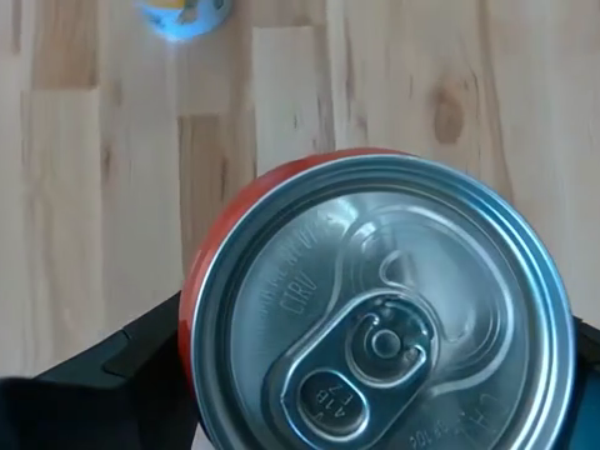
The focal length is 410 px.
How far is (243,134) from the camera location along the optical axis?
9.07 inches

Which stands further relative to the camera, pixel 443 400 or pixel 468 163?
pixel 468 163

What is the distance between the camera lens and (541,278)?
0.072 m

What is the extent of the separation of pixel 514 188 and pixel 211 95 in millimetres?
181

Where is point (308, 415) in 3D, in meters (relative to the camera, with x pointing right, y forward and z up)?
(0.002, 0.074, -0.035)

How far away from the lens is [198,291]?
0.243ft

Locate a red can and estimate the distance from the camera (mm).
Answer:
(379,314), 75 mm

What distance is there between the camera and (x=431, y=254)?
76 millimetres

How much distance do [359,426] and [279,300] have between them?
0.027 m

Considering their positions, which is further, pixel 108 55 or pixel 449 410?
pixel 108 55

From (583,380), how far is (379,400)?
0.033 metres

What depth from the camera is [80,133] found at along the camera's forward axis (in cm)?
22.9

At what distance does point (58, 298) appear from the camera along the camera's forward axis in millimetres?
221

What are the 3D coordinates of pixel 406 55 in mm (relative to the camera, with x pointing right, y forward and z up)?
(62, 236, 99)

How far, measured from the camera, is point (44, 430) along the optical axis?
42mm

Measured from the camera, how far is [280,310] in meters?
0.076

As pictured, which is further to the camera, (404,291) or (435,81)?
(435,81)

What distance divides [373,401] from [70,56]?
25.2 centimetres
